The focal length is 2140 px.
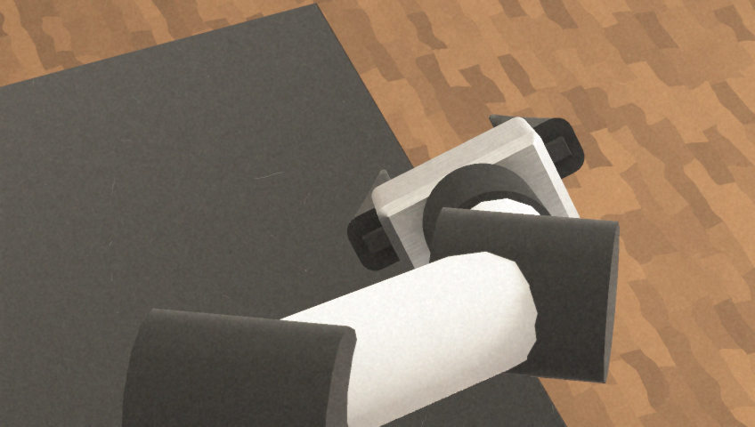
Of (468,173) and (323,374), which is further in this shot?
(468,173)

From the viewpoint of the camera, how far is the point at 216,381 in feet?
2.15

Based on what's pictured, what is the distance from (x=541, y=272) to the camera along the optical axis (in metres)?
0.75

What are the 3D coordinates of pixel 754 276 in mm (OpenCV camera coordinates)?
(425, 71, 2416)

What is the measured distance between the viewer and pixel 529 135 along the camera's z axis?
91.2 centimetres

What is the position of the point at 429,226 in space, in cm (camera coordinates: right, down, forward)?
(2.1, 0.5, 88.0)

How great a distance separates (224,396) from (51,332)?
0.87 metres

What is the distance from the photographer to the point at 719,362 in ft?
7.62

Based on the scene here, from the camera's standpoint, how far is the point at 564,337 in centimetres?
74.8

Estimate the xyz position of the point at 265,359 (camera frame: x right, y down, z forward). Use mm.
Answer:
(-34, 45, 657)

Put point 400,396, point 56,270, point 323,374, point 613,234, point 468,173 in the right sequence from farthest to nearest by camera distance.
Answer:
point 56,270 > point 468,173 > point 613,234 > point 400,396 > point 323,374

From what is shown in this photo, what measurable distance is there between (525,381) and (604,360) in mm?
697

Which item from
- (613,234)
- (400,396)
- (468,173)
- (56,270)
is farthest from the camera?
(56,270)

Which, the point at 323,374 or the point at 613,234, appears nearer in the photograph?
the point at 323,374

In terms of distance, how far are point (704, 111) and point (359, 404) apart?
78.43 inches

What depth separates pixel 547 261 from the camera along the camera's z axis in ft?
2.46

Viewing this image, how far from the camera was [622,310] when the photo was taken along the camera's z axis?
2.39 m

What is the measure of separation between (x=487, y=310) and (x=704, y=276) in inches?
67.80

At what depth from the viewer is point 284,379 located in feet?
2.14

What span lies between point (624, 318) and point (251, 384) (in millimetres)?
1754

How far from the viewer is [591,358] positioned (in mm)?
750

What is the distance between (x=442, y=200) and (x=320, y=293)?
2.126 ft

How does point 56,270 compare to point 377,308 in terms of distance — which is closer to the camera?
point 377,308
